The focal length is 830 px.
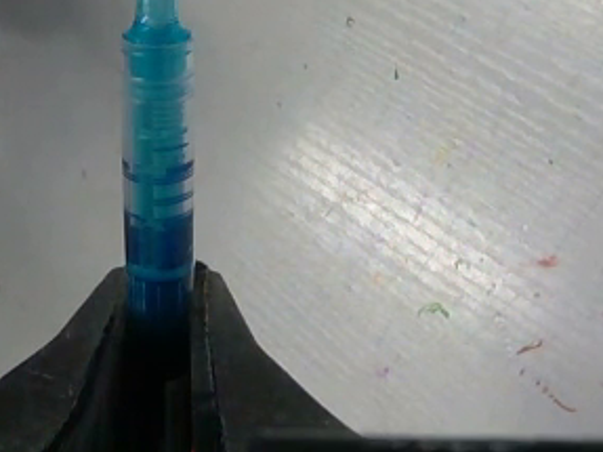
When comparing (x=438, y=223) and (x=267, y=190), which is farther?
(x=267, y=190)

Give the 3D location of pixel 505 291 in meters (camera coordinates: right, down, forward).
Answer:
(0.063, 0.020, 0.272)

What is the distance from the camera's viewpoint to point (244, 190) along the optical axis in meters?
0.320

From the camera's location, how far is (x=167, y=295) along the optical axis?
11.5 centimetres

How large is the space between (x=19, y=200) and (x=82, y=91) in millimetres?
67

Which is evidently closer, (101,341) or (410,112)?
(101,341)

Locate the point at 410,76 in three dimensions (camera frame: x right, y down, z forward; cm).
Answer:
(3.6, -5.0, 28.2)

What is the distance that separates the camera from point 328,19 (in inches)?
11.66

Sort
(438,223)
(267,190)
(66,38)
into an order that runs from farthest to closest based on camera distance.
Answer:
(66,38)
(267,190)
(438,223)

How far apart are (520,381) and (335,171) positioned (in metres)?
0.092

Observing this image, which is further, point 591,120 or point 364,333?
point 364,333

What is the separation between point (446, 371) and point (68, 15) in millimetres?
223

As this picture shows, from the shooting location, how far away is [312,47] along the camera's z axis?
300 mm

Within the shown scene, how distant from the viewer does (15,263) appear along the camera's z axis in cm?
39.1

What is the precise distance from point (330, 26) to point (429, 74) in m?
0.042

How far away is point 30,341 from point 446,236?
21.6 centimetres

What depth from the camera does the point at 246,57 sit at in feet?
1.033

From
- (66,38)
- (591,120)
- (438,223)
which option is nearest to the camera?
(591,120)

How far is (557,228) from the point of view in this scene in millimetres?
262

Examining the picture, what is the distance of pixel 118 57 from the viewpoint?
0.348 meters

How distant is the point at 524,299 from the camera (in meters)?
0.269

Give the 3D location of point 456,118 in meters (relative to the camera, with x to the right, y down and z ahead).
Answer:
(0.050, -0.035, 0.275)

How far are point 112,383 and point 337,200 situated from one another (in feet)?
0.669
